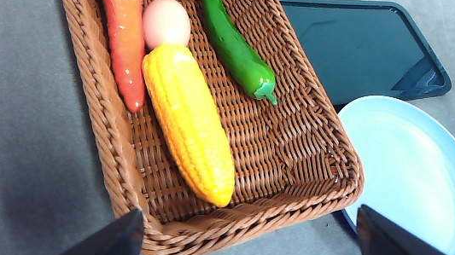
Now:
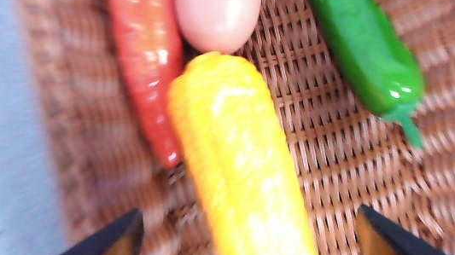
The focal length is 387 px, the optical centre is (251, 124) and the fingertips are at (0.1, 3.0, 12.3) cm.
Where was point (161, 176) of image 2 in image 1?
[126, 122]
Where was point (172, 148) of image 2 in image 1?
[136, 100]
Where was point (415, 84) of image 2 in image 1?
[271, 76]
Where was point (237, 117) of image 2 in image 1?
[186, 70]
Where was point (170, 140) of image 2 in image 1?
[135, 95]
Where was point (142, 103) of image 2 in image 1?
[123, 71]
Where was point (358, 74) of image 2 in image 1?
[242, 73]
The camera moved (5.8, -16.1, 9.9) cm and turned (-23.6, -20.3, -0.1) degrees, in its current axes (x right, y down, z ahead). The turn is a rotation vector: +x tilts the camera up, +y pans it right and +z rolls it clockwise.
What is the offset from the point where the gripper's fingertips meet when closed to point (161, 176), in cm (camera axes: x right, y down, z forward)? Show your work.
In image 1: (126, 122)
Lens distortion: small
Without the rotation = (126, 122) rotated by (23.6, 20.3, 0.1) degrees = (265, -45)
Shift in y = -45 - 176 = -221 px
Pixels from centre = -45 - 124 = -169 px
Depth = (focal length × move down - pixels from centre × move ahead) / shift = (387 × (-16.1) - (-169) × 9.9) / (-221) = (-6230.7 - (-1673.1)) / (-221) = -4557.6 / (-221) = 20.6 cm
Right of the camera = (x - centre x) × depth / focal length = (161 - 251) × 20.6 / 387 = -4.8 cm
Down from the camera = (y - centre y) × depth / focal length = (176 - 124) × 20.6 / 387 = 2.8 cm
Offset = (right, down, depth) - fingertips = (-4.8, 2.8, 20.6) - (0.1, 3.0, 12.3) = (-4.9, -0.2, 8.3) cm
If I closed now, would that point be between the fingertips? no
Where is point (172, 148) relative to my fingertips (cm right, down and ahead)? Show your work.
In image 1: (136, 100)
Lens distortion: small
Without the rotation = (136, 100) rotated by (23.6, 20.3, 0.1) degrees = (274, -71)
Shift in y = -71 - 148 = -219 px
Pixels from centre = -71 - 124 = -195 px
Depth = (focal length × move down - pixels from centre × move ahead) / shift = (387 × (-16.1) - (-195) × 9.9) / (-219) = (-6230.7 - (-1930.5)) / (-219) = -4300.2 / (-219) = 19.6 cm
Right of the camera = (x - centre x) × depth / focal length = (172 - 251) × 19.6 / 387 = -4.0 cm
Down from the camera = (y - centre y) × depth / focal length = (148 - 124) × 19.6 / 387 = 1.2 cm
Offset = (right, down, depth) - fingertips = (-4.0, 1.2, 19.6) - (0.1, 3.0, 12.3) = (-4.1, -1.8, 7.3) cm
If I closed now, would that point be between the fingertips? no
